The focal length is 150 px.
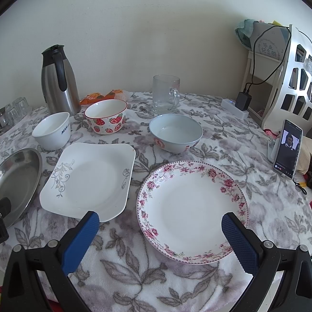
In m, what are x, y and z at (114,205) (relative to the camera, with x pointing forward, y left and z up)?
(0.213, 0.064, -0.075)

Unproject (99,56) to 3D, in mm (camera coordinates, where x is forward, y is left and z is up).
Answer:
(500, 243, 438)

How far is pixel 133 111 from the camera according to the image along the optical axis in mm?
449

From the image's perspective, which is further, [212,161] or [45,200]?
[212,161]

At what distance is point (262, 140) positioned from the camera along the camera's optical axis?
0.39m

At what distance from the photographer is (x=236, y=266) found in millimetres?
151

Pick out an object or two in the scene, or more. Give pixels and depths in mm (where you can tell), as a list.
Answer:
- steel pan (13,182)
- square white plate (89,177): 265 mm
- pale blue bowl (176,132): 339 mm
- white square bowl (52,130)
- strawberry bowl (106,116)
- steel thermos jug (59,81): 322 mm

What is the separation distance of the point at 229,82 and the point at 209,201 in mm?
650

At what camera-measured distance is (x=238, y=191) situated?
227mm

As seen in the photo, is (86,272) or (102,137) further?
(102,137)

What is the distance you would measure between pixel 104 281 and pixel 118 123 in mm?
332

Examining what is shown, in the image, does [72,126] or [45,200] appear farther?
[72,126]

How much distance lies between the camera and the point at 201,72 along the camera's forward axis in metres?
0.58

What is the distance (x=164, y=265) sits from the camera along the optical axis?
163 millimetres

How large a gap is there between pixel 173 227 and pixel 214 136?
26.5 centimetres

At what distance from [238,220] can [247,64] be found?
2.471 ft

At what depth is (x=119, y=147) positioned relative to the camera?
0.963 ft

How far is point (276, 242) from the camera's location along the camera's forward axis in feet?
0.55
